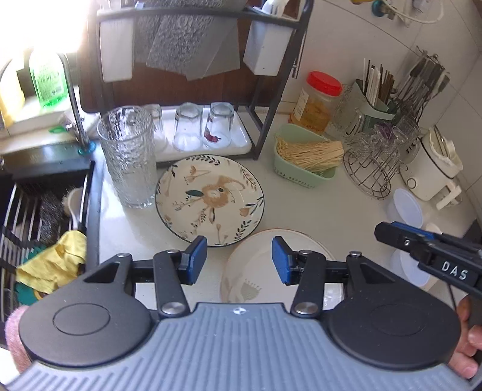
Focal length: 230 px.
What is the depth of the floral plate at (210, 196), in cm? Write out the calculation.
True size ≈ 18.1 cm
Edges: (157, 187), (263, 212)
Size in the image = √((263 - 157)² + (212 - 187)²) = 109 px
Depth = focal length × true size / size in the image = 230 × 18.1 / 109 = 38.2 cm
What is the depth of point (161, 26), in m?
0.217
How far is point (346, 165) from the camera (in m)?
0.544
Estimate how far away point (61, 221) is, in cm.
36.0
